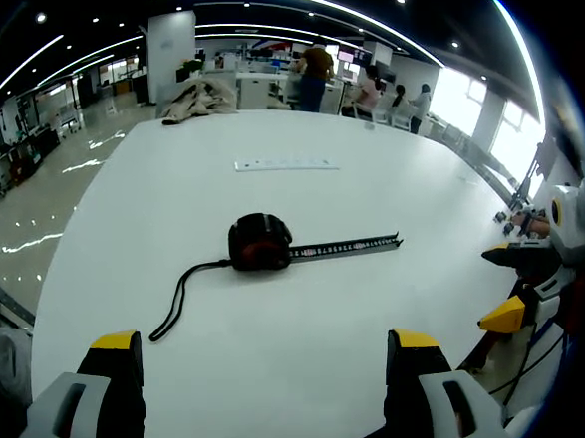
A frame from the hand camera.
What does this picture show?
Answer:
It shows a partly extended black tape measure on a white table in an office, seen from a camera above a gripper with yellow-tipped fingers.
For this image, determine the depth of the point at [260, 243].
Answer:
268 millimeters.
Compute the depth of the spot at pixel [372, 156] in camera coordinates.
Answer:
729 millimeters.
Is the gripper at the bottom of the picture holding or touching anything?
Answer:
No, it's open and empty.
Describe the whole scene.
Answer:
A black tape measure with its tape partly pulled out and a wrist strap lies on a large white table, with a flat white strip behind it and a bundle of light cloth at the far edge. Gripper fingers with yellow tips show at the bottom, and more robot equipment is on the right. Behind the table is an open office with several people, desks, bright windows and long ceiling lights.
